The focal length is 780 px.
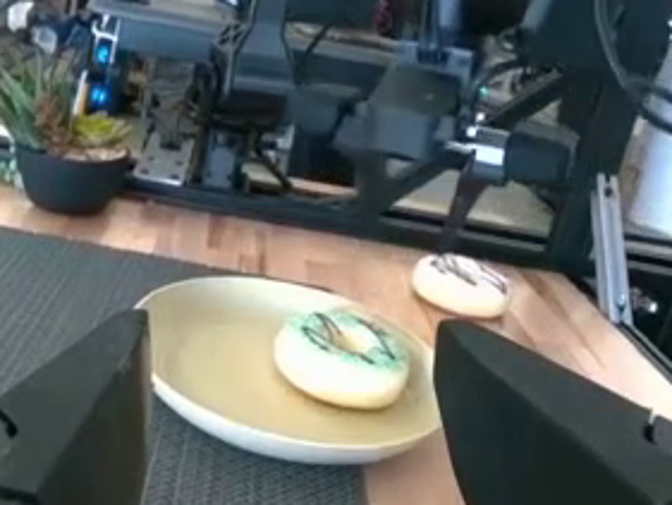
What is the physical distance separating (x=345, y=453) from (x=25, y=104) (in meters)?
0.397

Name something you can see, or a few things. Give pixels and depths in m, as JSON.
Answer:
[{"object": "donut", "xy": [345, 357], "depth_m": 0.445}]

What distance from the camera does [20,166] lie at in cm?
58.2

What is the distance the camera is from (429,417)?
0.429 m

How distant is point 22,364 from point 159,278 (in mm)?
137

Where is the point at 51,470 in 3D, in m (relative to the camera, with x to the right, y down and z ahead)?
(-0.023, 0.018, 0.061)

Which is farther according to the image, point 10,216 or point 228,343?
point 10,216

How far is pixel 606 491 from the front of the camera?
7.3cm

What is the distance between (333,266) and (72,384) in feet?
1.805

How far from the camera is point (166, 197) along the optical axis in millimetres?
673

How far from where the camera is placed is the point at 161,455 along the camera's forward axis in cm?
34.3

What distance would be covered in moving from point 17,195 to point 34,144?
45 mm

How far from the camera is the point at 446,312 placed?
2.022 feet

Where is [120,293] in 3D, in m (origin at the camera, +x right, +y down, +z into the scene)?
(-0.132, 0.025, 0.460)

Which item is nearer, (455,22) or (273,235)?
(455,22)

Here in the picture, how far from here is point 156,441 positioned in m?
0.353

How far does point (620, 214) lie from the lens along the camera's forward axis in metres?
0.728

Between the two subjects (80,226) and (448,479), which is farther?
(80,226)
